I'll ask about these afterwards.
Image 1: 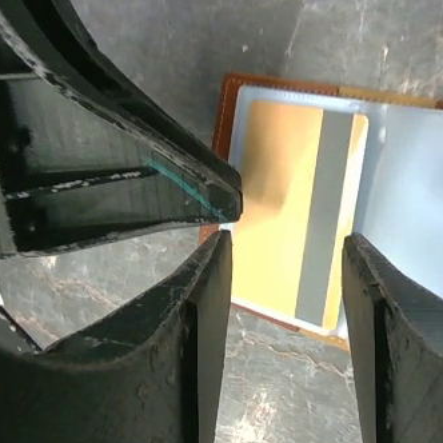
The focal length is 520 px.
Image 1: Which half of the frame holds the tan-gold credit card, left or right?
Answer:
right
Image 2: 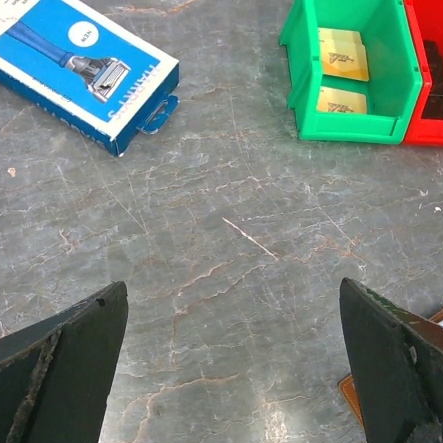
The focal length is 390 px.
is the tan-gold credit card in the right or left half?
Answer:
right
